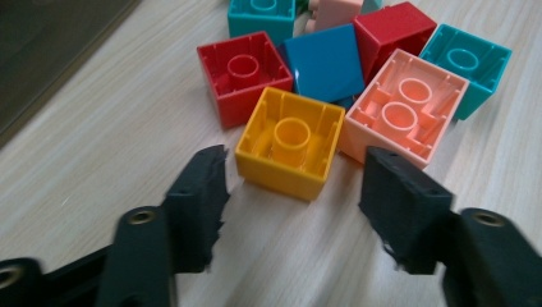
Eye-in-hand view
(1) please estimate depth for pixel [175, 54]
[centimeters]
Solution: ~14.9cm
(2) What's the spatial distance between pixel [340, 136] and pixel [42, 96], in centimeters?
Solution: ~14.0cm
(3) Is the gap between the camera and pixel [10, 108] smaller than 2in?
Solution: No
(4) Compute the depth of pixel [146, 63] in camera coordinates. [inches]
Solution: ~5.7in
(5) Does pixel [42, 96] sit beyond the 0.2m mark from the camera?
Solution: No
